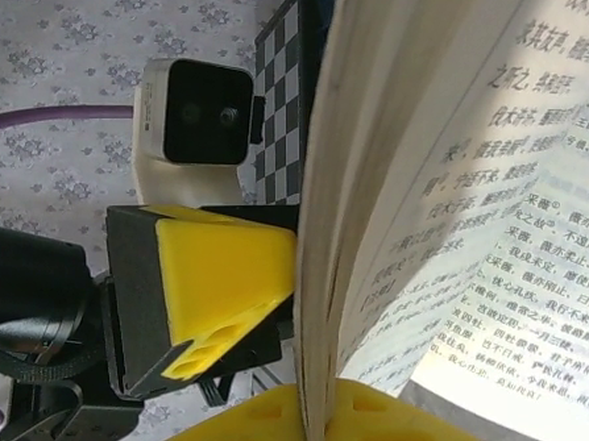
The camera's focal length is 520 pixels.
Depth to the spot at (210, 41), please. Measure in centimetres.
I'd say 81.6cm.
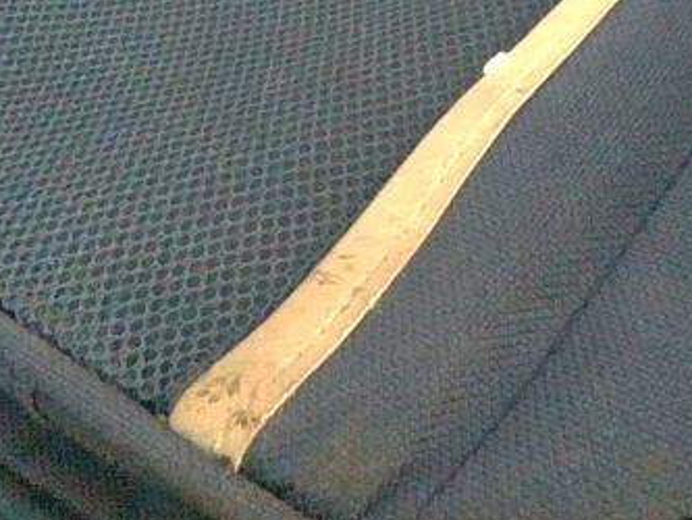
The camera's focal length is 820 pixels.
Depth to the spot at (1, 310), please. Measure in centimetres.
I'd say 9.6cm.
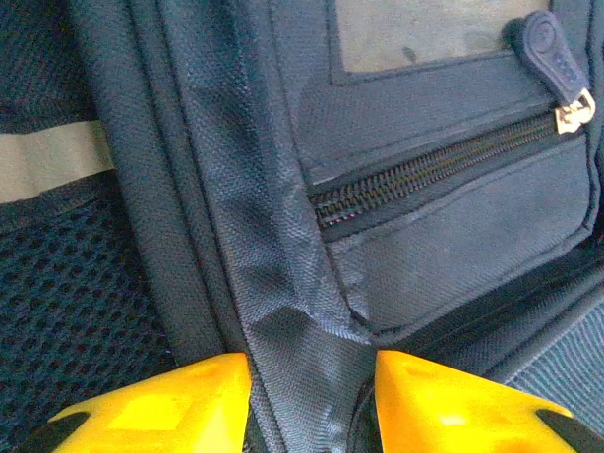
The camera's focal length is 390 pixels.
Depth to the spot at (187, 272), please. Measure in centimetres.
I'd say 8.2cm.
